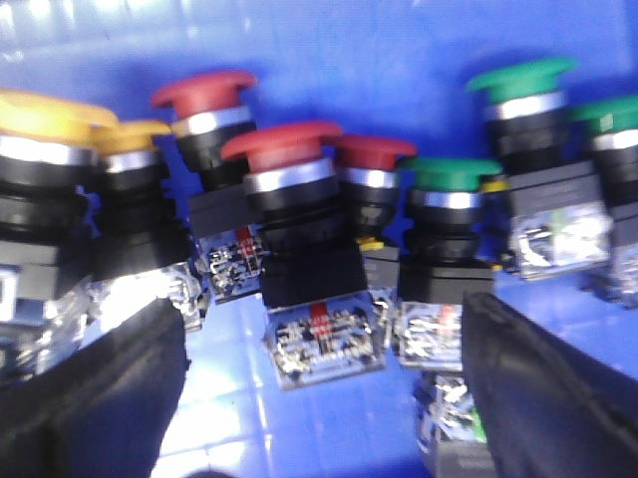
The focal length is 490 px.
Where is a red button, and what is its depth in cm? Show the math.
Location: (211, 92)
Opposite edges: (153, 105), (256, 81)
Size in pixels = √((256 − 153)² + (105 − 81)²) = 106 px
Actual size ≈ 3.4 cm
Distance = focal length × actual size / size in pixels = 490 × 3.4 / 106 = 15.7 cm
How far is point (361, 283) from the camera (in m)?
0.137
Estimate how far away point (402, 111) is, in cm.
18.2
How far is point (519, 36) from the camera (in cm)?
18.5
